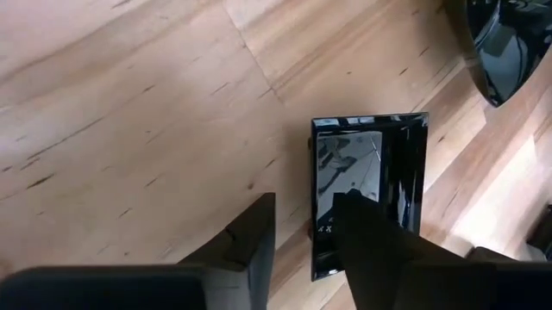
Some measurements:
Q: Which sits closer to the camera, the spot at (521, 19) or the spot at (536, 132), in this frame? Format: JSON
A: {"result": "spot at (521, 19)"}
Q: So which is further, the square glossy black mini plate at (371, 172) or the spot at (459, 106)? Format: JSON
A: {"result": "spot at (459, 106)"}
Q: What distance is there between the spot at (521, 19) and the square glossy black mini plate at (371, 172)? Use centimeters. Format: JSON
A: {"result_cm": 9.8}
